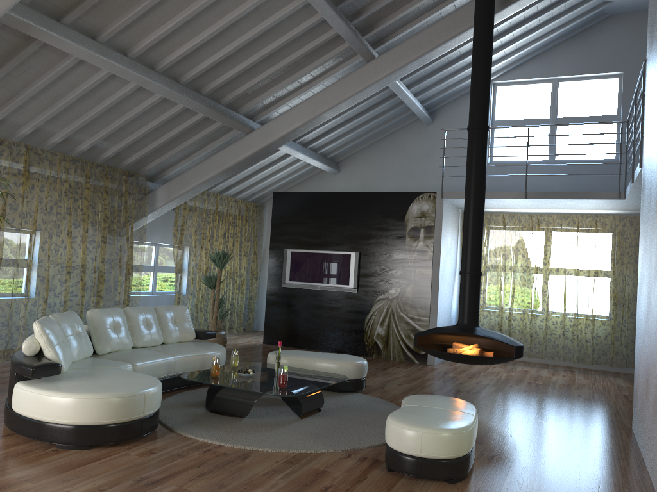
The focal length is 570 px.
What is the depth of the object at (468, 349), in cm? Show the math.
Opposite edges: (452, 347), (481, 350)
Physical size ~ 32.7 cm
Size in the image = sqrt((481 - 452)**2 + (350 - 347)**2) = 29 px
Depth = focal length * physical size / size in the image = 570 * 32.7 / 29 = 642.7 cm
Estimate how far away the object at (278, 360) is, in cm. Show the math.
Opposite edges: (279, 340), (276, 375)
Physical size ~ 32.5 cm
Size in the image = sqrt((279 - 276)**2 + (375 - 340)**2) = 35 px
Depth = focal length * physical size / size in the image = 570 * 32.5 / 35 = 529.3 cm
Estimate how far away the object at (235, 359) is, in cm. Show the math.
Opposite edges: (235, 348), (234, 367)
Physical size ~ 19.0 cm
Size in the image = sqrt((235 - 234)**2 + (367 - 348)**2) = 19 px
Depth = focal length * physical size / size in the image = 570 * 19.0 / 19 = 570.0 cm
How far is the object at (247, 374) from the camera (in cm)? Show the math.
Opposite edges: (237, 373), (255, 373)
Physical size ~ 16.8 cm
Size in the image = 255 - 237 = 18 px
Depth = focal length * physical size / size in the image = 570 * 16.8 / 18 = 532.0 cm
